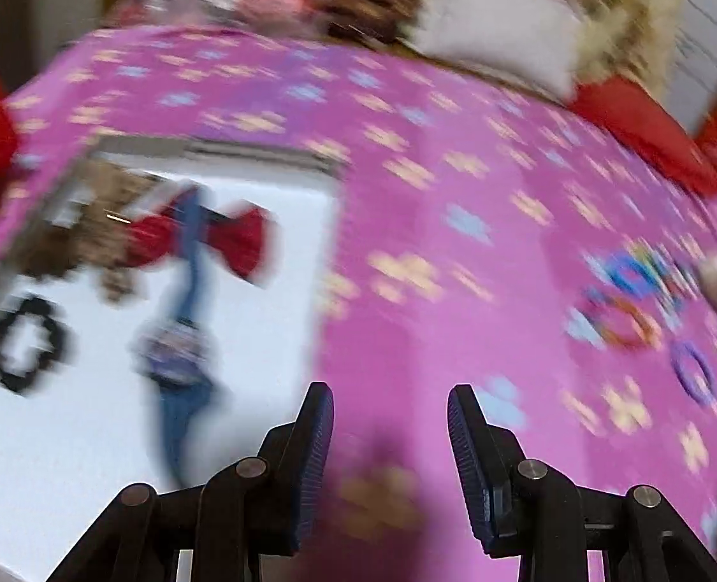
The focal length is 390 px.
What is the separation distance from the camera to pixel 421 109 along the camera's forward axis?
466 millimetres

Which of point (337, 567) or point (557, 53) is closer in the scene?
point (337, 567)

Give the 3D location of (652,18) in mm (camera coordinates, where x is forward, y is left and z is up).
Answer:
(625, -760, 746)

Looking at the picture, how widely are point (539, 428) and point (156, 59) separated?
65.4 cm

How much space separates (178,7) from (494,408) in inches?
32.26

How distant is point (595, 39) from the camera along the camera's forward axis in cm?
76.2

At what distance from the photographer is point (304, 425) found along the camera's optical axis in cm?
9.8

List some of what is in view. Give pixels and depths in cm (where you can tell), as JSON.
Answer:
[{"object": "white floor", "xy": [75, 460], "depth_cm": 15.0}, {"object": "red bow", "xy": [241, 237], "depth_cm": 24.7}, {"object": "pink flowered cloth", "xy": [457, 281], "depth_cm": 27.8}, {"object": "blue watch", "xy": [179, 356], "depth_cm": 19.0}, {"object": "black ring-shaped band", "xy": [26, 345]}]

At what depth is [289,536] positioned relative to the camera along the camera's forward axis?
0.209ft

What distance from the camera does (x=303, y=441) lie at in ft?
0.300

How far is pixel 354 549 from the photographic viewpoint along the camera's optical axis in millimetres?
157

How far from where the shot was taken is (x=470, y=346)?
0.243 metres

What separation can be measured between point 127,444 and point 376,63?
0.616 m

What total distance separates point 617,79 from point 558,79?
17.4cm

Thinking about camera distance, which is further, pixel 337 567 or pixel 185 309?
pixel 185 309

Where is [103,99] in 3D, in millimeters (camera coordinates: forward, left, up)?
(371, 322, 239)

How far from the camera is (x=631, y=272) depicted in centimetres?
33.6

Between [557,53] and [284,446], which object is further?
[557,53]
